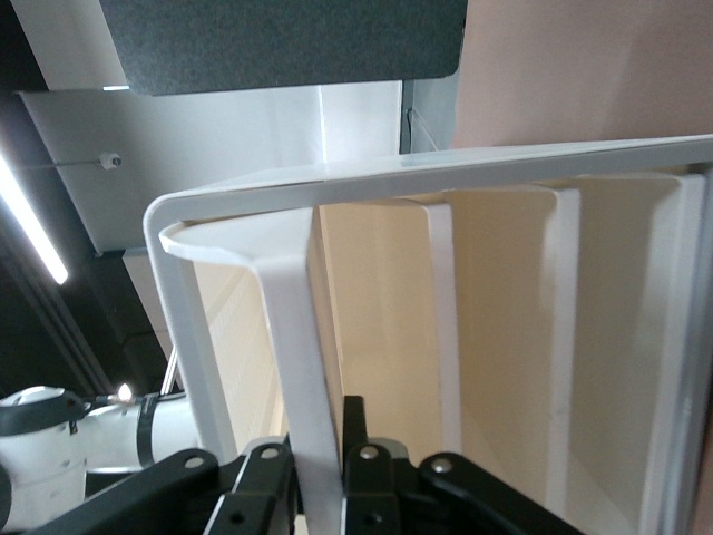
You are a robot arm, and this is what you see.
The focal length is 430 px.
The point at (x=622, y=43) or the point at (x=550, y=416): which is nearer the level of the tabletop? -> the point at (x=622, y=43)
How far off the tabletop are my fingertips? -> 22.1 cm
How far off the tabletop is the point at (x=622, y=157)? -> 7.1 cm
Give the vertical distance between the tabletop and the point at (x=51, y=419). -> 50.8 cm
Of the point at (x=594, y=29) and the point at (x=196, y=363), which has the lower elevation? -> the point at (x=594, y=29)
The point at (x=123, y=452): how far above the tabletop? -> 45.0 cm
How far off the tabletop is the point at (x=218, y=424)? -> 28.1 cm
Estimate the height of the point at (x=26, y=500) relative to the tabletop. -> 52.3 cm
